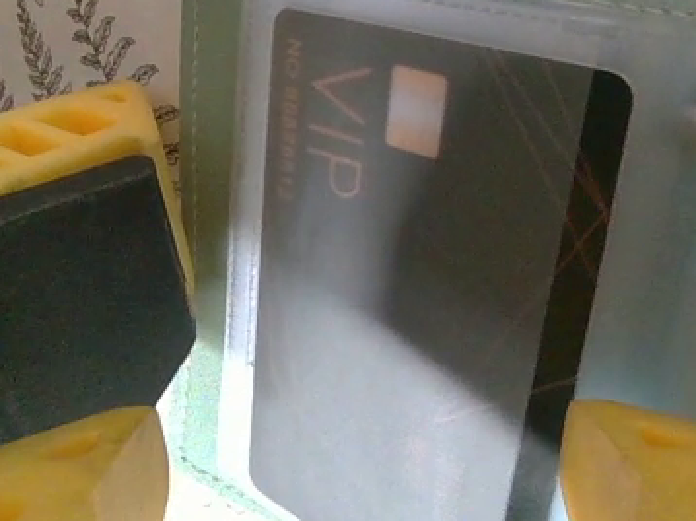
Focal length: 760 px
**Question:** Are the jaws located left of the dark credit card in this frame? Answer yes or no.
**Answer:** Yes.

**Question:** Is it true that advancing the gripper 1 cm would make its fingertips overshoot the dark credit card? Answer yes or no.
**Answer:** No.

**Question:** Up or down: which image direction moves the gripper away from the dark credit card?
**Answer:** Down.

